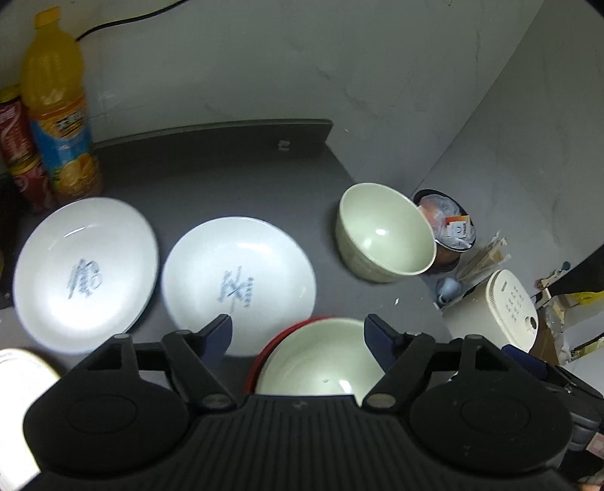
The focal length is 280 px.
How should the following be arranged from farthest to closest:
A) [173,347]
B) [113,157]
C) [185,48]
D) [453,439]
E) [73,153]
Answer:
[113,157]
[185,48]
[73,153]
[173,347]
[453,439]

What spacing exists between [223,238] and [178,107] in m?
0.222

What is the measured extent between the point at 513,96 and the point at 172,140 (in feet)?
2.926

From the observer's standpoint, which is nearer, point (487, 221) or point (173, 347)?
point (173, 347)

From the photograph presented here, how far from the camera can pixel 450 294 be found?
70.2 cm

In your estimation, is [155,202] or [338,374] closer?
[338,374]

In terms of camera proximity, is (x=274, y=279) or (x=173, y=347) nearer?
(x=173, y=347)

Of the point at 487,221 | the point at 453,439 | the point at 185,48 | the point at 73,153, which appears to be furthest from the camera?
the point at 487,221

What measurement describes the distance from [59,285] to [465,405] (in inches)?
15.24

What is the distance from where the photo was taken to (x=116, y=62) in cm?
24.6

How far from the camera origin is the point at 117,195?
0.348m

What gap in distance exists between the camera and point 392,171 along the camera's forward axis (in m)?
0.804

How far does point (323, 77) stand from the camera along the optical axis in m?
0.423

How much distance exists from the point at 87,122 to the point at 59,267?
182 mm

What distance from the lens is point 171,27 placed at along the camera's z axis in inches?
9.68

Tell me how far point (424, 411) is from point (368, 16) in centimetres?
51.3

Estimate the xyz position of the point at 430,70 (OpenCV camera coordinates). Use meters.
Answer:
(0.295, -0.407, 0.486)

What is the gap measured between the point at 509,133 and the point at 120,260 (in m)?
0.972

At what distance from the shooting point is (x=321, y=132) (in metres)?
0.521

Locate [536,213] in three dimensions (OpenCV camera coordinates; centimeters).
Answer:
(70.1, -11.5, 60.7)

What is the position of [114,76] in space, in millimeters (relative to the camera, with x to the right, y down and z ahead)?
(-246, -234, 262)

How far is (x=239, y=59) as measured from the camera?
33.6 cm

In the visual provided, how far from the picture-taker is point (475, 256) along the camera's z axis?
732mm
